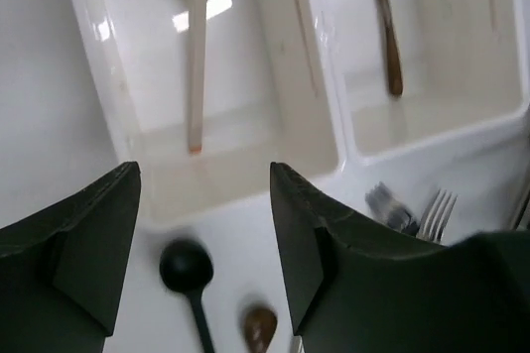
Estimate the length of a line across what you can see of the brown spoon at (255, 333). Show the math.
Actual span ≈ 3.0 cm
Endpoints: (243, 333), (274, 333)
Apparent span = 274 - 243 = 31 px
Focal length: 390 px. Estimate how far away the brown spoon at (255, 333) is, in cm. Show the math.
Distance from the camera = focal length * actual span / apparent span = 390 * 3.0 / 31 = 37.7 cm
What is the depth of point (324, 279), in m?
0.07
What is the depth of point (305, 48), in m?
0.25
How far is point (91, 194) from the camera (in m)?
0.11
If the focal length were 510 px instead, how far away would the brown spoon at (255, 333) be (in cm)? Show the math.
Distance from the camera = focal length * actual span / apparent span = 510 * 3.0 / 31 = 49.4 cm
